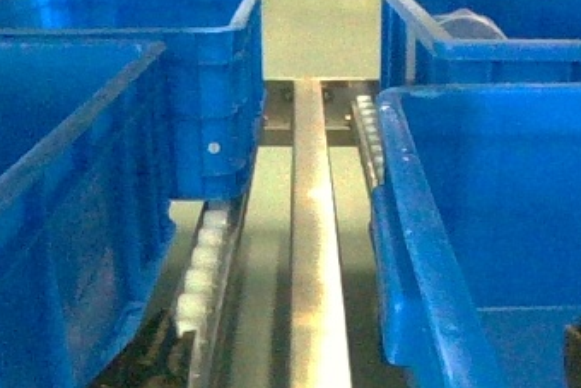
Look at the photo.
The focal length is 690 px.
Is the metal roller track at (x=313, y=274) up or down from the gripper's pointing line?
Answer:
down
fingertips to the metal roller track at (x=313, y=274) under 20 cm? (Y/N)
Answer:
N
